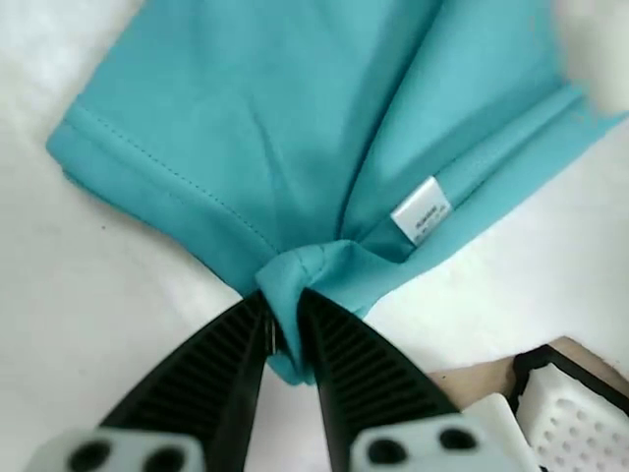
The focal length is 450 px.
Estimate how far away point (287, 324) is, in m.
0.12
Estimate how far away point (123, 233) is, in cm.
16.6
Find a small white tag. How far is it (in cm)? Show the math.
Pixel: (425, 208)
Opposite edges: (403, 230), (442, 191)
Apparent span = √((442 − 403)² + (230 − 191)²) = 55 px
Real span ≈ 1.8 cm
Distance from the camera = focal length × real span ÷ apparent span = 450 × 1.8 ÷ 55 = 14.7 cm
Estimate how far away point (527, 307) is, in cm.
18.0
